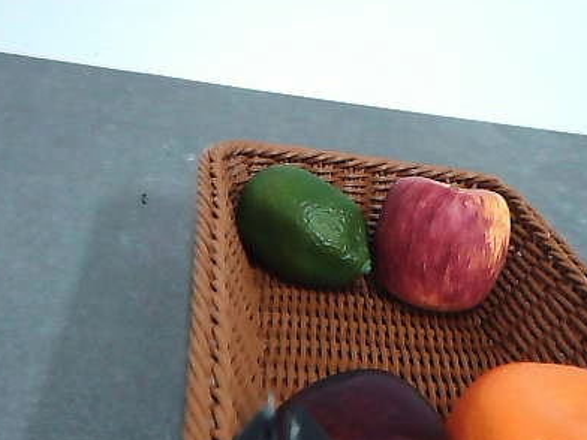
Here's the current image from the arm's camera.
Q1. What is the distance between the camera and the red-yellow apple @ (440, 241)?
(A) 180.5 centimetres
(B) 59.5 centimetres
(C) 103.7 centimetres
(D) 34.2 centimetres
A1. D

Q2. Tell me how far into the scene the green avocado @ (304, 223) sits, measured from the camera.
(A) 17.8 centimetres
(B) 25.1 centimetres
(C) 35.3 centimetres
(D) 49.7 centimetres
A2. C

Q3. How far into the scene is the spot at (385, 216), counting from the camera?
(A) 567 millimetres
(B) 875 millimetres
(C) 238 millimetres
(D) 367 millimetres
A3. D

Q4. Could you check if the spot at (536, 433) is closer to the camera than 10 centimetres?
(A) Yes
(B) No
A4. B

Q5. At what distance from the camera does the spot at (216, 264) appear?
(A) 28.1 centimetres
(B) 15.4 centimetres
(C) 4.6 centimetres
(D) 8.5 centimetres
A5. A

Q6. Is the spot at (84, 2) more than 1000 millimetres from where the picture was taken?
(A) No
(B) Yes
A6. A

